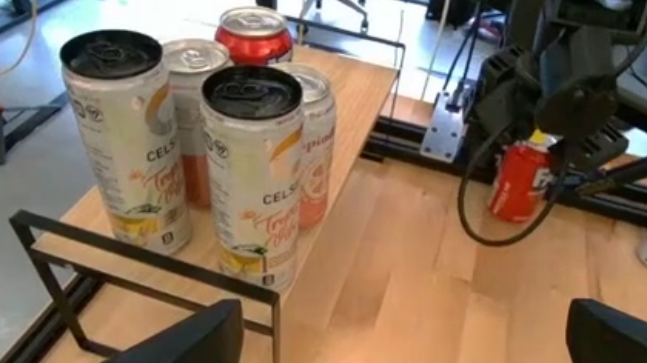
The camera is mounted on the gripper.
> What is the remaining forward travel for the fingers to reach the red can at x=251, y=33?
Approximately 31.6 centimeters.
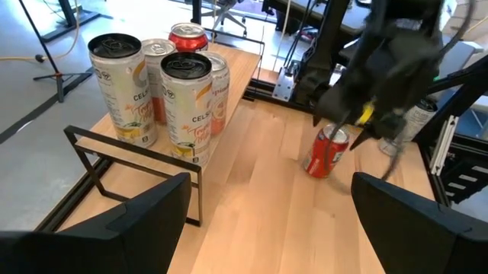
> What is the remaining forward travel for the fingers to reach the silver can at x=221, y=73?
Approximately 25.0 centimeters.
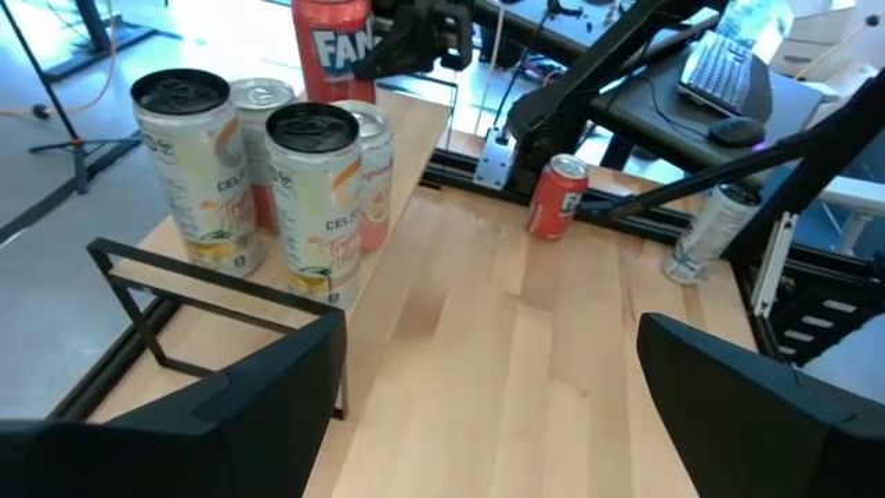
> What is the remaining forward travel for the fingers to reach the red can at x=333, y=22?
Approximately 29.8 centimeters.
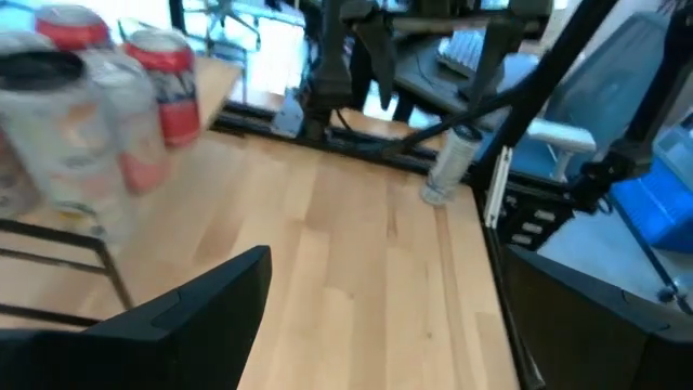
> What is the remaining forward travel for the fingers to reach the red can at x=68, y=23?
Approximately 23.9 centimeters.
